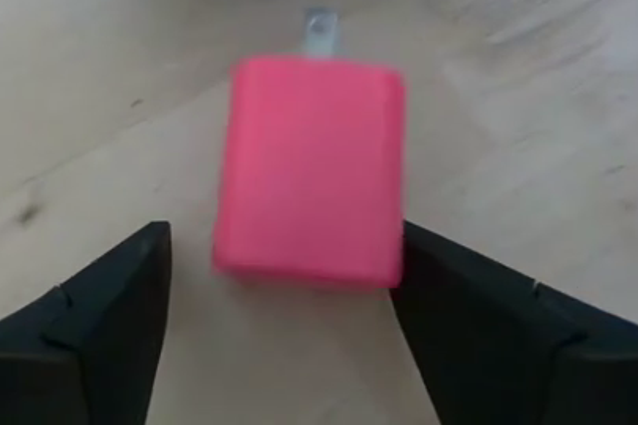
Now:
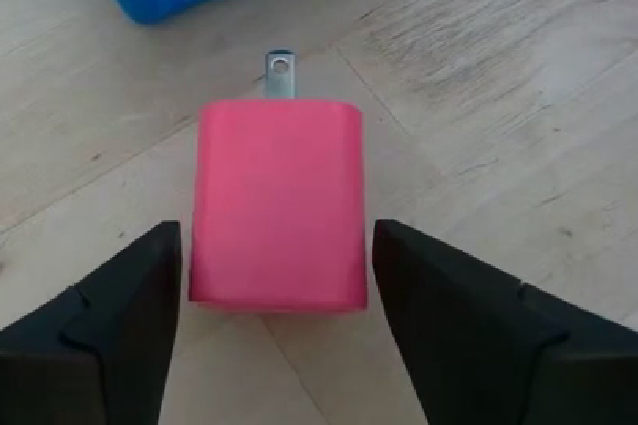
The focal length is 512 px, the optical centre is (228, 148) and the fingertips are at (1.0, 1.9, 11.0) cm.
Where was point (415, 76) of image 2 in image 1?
[473, 36]
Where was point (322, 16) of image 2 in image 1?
out of view
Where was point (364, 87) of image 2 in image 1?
[419, 46]
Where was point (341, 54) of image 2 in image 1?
[396, 10]
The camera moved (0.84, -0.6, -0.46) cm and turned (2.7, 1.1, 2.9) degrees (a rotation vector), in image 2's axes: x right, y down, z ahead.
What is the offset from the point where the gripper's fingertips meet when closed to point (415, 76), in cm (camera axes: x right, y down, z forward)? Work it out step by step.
In image 1: (473, 36)
Lens distortion: small
Corrected for the turn = (473, 36) rotated by (-2.7, -1.1, -2.9) degrees = (454, 50)
Disparity in x = 454 - 415 = 39 px
Pixels from centre = 454 - 228 = 226 px
Depth = (focal length × move right - pixels from centre × move ahead) / disparity = (512 × 0.84 - 226 × (-0.46)) / 39 = (430.08 - (-103.96)) / 39 = 534.04 / 39 = 13.7 cm
Right of the camera = (x - centre x) × depth / focal length = (415 - 228) × 13.7 / 512 = 5.0 cm
Down from the camera = (y - centre y) × depth / focal length = (76 - 148) × 13.7 / 512 = -1.9 cm
From the fingertips = (right, down, depth) - fingertips = (5.0, -1.9, 13.7) - (1.0, 1.9, 11.0) = (4.0, -3.8, 2.7) cm
Is that point where the fingertips would close? no
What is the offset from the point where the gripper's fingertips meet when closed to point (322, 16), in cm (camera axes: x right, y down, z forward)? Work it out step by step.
In image 1: out of view, so can't triangulate
Depth ≈ 14.1 cm
Right of the camera = (x - centre x) × depth / focal length = (322 - 228) × 14.1 / 512 = 2.6 cm
Down from the camera = (y - centre y) × depth / focal length = (16 - 148) × 14.1 / 512 = -3.6 cm
From the fingertips = (right, down, depth) - fingertips = (2.6, -3.6, 14.1) - (1.0, 1.9, 11.0) = (1.6, -5.5, 3.1) cm
Is that point where the fingertips would close? no
